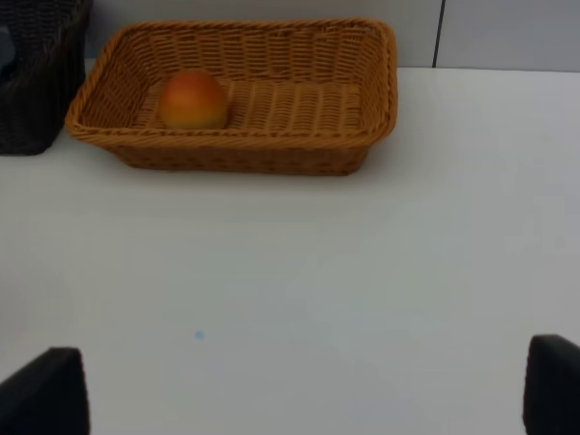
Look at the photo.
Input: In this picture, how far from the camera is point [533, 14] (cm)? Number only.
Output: 62.7
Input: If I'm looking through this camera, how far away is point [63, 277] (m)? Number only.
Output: 0.491
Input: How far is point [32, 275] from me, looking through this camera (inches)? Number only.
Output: 19.5
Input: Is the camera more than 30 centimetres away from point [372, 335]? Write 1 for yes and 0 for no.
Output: 1
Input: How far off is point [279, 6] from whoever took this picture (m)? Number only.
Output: 0.657
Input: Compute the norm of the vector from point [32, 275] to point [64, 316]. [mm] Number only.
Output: 57
